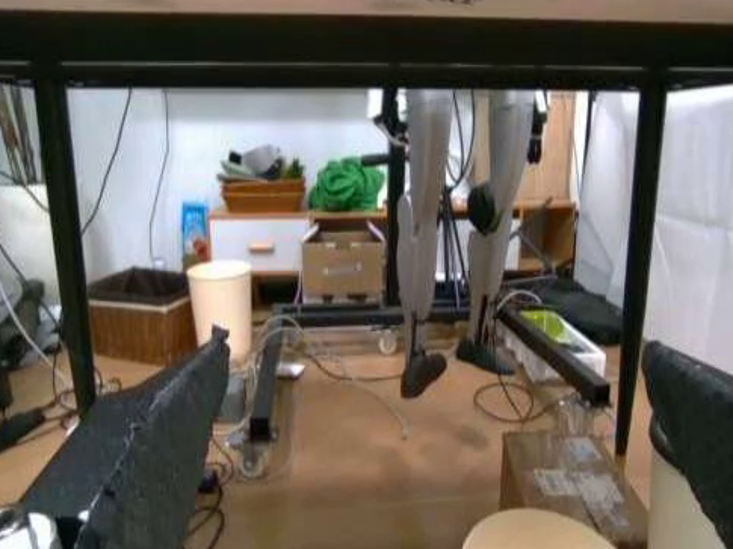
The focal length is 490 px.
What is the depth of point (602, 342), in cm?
202.8
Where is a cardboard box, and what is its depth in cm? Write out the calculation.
Position in the image: (343, 260)
Edge pixels: (303, 262), (383, 262)
Size in the image = 383 − 303 = 80 px
Physical size ≈ 34.8 cm
Depth = focal length × physical size ÷ size in the image = 490 × 34.8 ÷ 80 = 213.2 cm
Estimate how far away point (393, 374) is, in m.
1.850
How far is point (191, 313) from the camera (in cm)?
196.3
